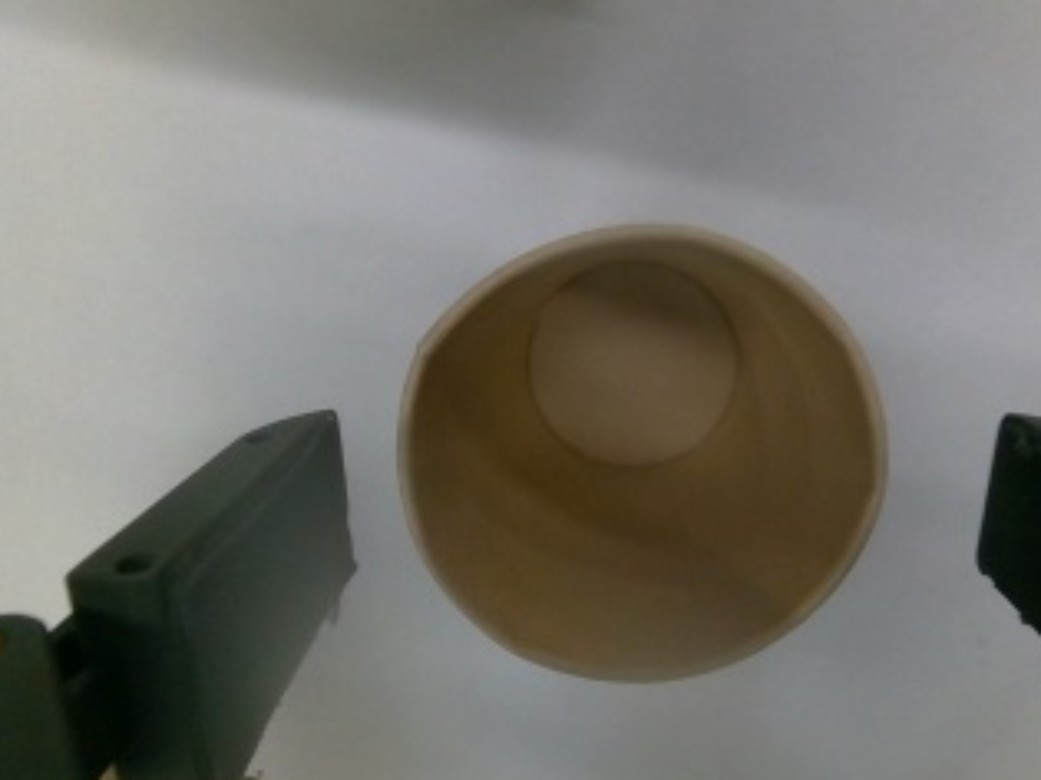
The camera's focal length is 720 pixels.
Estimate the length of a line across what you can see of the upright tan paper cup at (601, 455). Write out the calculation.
True span: about 7.2 cm
Endpoints: (405, 470), (880, 434)
Span in pixels = sqrt((880 - 405)^2 + (470 - 434)^2) = 476 px
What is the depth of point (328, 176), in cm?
17.9
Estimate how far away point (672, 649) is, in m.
0.118
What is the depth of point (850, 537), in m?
0.110
